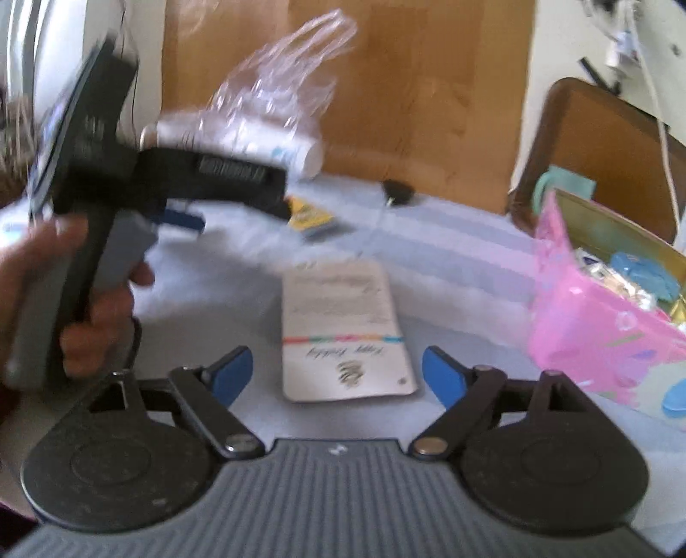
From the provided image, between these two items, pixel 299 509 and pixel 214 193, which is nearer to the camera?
pixel 299 509

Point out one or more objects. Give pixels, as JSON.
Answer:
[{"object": "coloured band", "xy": [347, 339]}]

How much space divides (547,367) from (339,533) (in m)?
0.20

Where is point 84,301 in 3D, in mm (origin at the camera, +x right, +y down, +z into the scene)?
(-134, 14, 130)

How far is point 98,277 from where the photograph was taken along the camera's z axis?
140 mm

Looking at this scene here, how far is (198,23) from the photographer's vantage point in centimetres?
47.3

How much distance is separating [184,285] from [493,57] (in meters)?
0.52

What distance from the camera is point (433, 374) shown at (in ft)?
0.37

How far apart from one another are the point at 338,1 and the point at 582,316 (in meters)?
0.55

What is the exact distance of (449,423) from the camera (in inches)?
2.46

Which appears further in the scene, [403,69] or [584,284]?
[403,69]

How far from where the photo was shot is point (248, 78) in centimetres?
44.9

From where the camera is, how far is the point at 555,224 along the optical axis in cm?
23.1

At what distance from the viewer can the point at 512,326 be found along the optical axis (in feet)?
0.69

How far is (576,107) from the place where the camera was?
13.25 inches

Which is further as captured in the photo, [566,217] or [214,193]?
[566,217]

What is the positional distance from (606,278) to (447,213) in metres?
0.23

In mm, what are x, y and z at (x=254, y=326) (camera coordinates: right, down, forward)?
(-50, 31, 191)
